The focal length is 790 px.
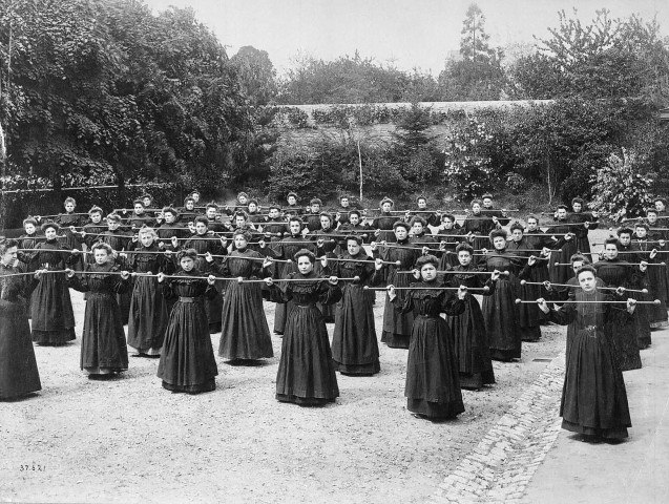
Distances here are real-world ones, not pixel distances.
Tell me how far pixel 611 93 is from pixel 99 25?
1880 cm

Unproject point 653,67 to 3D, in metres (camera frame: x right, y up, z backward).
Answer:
(9.40, 5.43, -23.25)

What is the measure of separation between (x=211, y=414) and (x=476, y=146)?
79.4 ft

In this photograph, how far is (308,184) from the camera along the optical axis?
3366cm

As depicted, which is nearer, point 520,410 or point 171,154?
point 520,410

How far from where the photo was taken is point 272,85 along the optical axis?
3888cm

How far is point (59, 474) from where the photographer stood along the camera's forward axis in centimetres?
869

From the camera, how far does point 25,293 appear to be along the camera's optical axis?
11.8 m

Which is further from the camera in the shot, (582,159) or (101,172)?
(582,159)

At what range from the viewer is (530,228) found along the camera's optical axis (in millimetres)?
16516

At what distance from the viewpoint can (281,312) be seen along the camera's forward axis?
15680 millimetres

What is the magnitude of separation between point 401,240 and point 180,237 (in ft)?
17.7

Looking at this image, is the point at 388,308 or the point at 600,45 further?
the point at 600,45

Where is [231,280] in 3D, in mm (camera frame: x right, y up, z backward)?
(-1793, -503, -13750)

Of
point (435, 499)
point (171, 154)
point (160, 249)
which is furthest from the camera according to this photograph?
point (171, 154)

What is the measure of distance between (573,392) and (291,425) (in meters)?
3.60

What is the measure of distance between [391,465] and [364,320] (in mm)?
4021

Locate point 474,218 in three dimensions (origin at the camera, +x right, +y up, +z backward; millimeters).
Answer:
(3343, 792, -18891)

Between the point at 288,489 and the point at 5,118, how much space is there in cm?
1622

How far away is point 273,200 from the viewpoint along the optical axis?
1325 inches

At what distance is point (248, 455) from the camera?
30.5 ft

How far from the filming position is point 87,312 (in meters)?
12.5

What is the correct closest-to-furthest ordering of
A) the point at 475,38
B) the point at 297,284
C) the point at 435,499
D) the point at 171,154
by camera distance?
the point at 435,499 < the point at 297,284 < the point at 171,154 < the point at 475,38
